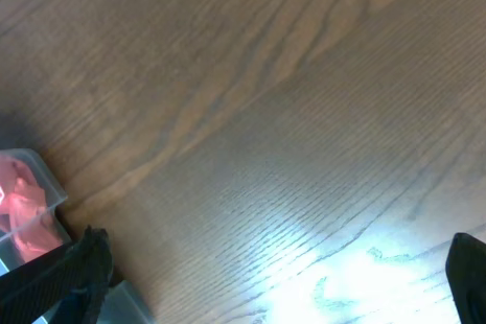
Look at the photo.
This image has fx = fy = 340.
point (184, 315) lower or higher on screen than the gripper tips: lower
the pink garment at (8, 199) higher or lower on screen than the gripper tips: higher
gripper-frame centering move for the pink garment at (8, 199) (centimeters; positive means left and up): +23.2, -9.8
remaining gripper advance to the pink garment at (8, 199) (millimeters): 165
